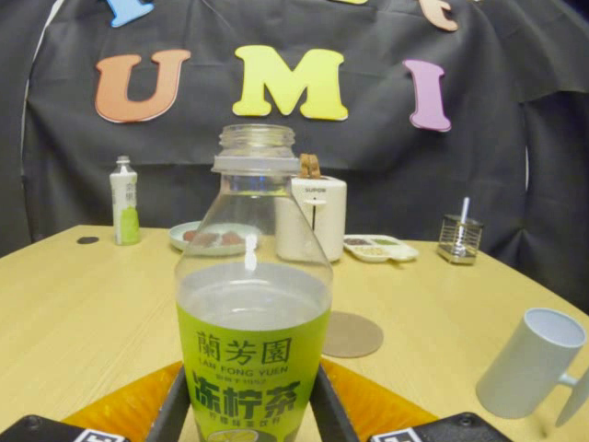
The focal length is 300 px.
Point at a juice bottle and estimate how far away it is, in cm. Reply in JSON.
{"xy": [250, 284], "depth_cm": 9.2}
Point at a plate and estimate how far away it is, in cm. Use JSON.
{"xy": [218, 228], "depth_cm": 9.9}
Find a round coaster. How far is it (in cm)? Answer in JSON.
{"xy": [352, 341], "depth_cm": 28.0}
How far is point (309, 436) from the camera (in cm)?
16.2
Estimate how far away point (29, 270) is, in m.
0.42
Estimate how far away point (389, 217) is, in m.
0.84
